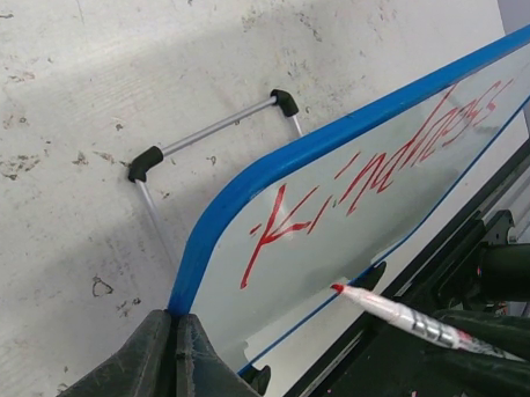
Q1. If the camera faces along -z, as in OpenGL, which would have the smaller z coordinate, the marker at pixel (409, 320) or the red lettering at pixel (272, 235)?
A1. The marker.

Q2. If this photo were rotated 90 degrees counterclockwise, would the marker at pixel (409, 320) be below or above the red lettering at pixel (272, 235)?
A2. Above.

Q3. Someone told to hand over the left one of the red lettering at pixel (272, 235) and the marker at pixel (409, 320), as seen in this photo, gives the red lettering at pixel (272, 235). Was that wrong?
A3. No.

